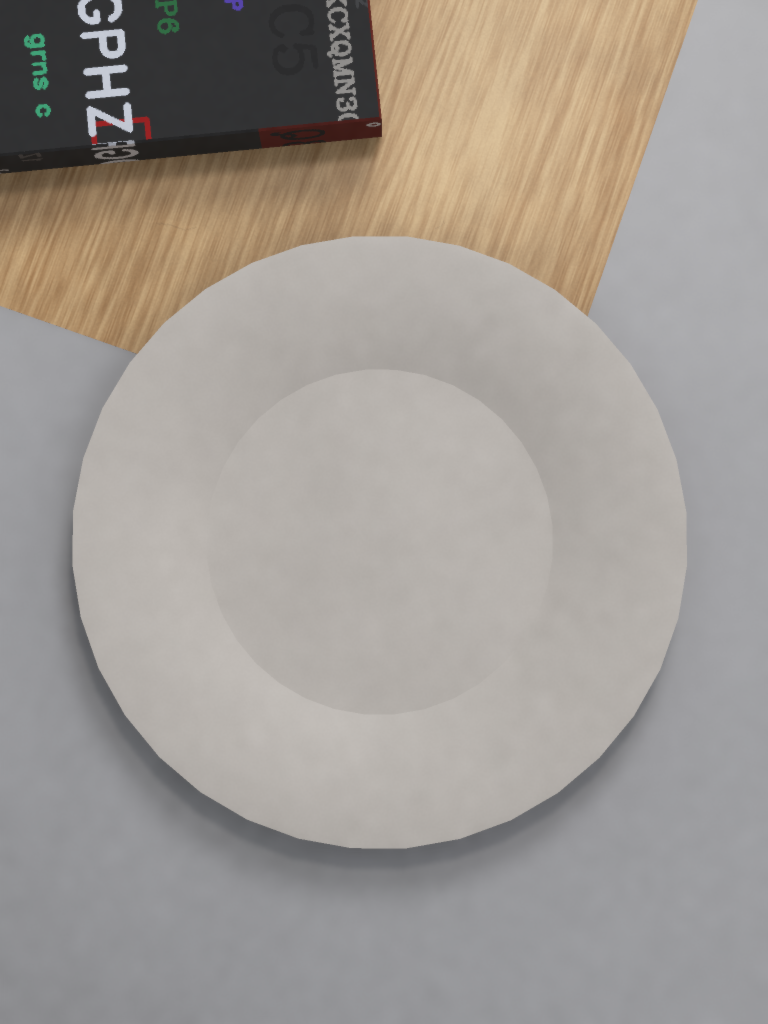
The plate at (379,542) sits twenty-nine inches from the camera.
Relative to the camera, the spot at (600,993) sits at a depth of twenty-nine inches.
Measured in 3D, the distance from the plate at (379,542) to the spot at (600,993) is seven inches.
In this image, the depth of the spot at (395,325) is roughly thirty inches.
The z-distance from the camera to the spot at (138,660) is twenty-nine inches.
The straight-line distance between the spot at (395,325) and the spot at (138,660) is six inches.
